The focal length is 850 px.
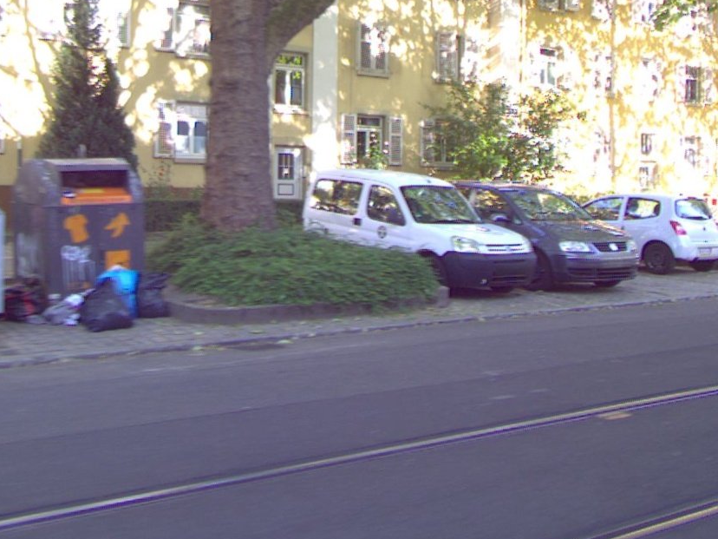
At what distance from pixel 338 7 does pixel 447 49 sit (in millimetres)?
4494

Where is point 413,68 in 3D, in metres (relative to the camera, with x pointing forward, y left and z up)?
(29.58, -1.81, 6.65)

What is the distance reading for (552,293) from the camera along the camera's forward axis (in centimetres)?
1301

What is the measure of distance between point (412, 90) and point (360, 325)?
67.6 feet

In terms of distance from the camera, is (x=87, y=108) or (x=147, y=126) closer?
(x=87, y=108)

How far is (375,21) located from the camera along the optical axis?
2824 centimetres

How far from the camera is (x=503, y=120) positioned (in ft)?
90.3

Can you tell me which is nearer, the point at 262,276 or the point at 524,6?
the point at 262,276

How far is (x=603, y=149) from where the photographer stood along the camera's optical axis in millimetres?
35551

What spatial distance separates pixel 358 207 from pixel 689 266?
24.1ft

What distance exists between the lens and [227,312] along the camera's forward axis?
379 inches

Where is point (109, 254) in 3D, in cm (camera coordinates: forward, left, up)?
(989, 296, 15)

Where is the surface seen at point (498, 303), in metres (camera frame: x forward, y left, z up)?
(11.96, -1.81, -0.41)

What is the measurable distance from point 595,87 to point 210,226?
1050 inches

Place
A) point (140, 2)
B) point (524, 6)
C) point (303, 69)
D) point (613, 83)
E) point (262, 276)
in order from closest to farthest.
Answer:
1. point (262, 276)
2. point (140, 2)
3. point (303, 69)
4. point (524, 6)
5. point (613, 83)

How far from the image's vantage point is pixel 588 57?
34.6 metres

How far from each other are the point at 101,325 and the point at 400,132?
70.3ft

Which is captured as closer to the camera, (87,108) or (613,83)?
(87,108)

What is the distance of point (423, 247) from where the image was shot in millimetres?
12781

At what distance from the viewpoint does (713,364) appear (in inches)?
311

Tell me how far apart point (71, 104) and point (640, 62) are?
25.7m

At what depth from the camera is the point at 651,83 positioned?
37.2 m

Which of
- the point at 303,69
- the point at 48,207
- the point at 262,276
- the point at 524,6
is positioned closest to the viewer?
the point at 48,207
